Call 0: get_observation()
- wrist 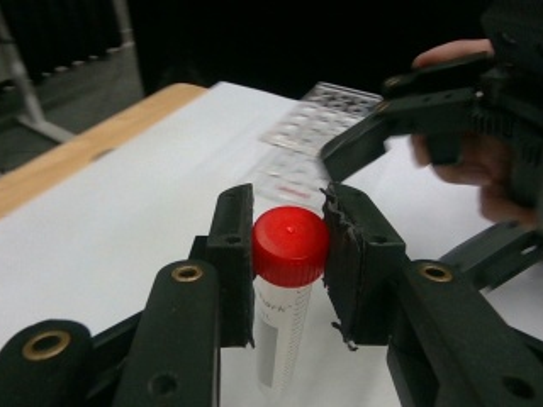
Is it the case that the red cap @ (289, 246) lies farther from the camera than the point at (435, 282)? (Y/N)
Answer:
Y
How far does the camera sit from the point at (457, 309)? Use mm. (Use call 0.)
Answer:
62
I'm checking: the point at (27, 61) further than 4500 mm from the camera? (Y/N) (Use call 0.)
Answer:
N
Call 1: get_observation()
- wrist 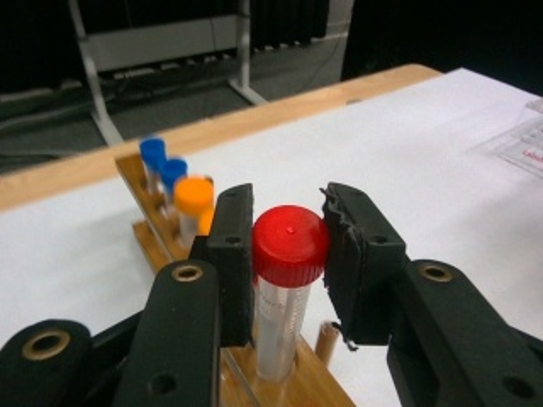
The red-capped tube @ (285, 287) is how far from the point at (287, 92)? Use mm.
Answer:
2023
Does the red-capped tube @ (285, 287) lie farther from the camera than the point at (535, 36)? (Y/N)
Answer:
N
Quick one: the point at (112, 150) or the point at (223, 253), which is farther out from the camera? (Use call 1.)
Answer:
point at (112, 150)
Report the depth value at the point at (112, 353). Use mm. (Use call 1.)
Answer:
65
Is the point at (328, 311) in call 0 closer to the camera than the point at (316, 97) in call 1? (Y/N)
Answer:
Y
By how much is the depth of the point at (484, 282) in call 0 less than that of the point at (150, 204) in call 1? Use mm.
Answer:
106
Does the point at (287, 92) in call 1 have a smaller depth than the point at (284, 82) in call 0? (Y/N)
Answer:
N
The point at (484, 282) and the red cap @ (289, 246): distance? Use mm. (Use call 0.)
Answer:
87
